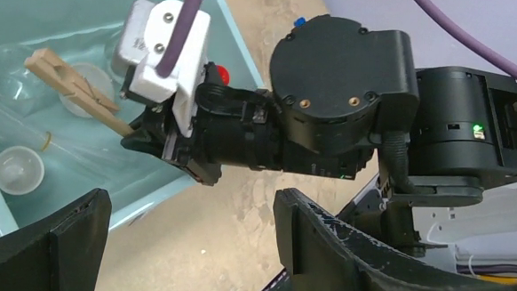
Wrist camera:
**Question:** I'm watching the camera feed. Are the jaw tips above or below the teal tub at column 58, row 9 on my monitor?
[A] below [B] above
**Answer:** [A] below

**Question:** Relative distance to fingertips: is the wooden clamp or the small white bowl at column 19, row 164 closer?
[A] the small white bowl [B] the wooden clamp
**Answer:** [B] the wooden clamp

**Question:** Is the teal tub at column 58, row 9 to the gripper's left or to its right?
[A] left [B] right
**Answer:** [A] left

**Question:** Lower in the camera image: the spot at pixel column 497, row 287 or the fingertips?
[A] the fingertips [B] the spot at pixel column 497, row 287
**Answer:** [B] the spot at pixel column 497, row 287

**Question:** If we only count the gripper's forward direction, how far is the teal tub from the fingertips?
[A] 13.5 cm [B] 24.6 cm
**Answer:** [B] 24.6 cm

